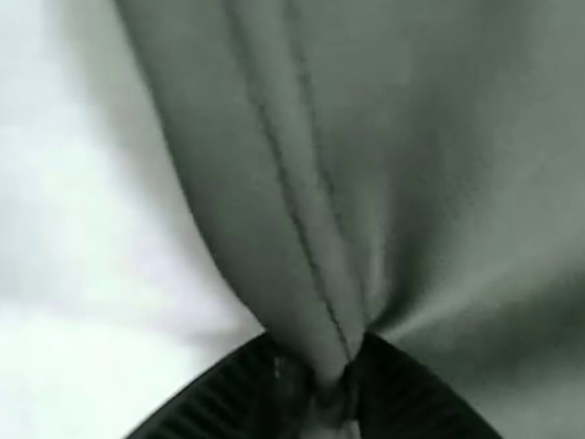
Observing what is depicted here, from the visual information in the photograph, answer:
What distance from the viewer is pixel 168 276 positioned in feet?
0.40

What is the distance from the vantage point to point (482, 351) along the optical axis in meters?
0.13

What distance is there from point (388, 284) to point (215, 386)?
42mm

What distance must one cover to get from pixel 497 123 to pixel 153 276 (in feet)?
0.24

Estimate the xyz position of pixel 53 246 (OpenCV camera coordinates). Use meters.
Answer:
(-0.044, 0.005, 0.116)

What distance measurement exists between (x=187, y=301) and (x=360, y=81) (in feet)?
0.18

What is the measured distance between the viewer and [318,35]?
110 mm

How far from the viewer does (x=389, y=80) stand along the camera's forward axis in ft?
0.37

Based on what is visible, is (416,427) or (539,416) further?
(539,416)

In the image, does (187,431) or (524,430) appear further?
(524,430)

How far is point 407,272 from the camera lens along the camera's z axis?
125mm

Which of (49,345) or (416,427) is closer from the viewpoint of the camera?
(416,427)

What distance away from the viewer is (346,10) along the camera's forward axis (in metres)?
0.11

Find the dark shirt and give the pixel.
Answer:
[520, 176]

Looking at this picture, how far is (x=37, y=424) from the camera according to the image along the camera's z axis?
0.14 meters

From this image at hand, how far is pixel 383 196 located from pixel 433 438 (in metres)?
0.05

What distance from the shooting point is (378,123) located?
0.12 metres

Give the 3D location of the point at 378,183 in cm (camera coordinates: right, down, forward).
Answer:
(1.7, -0.7, 12.0)
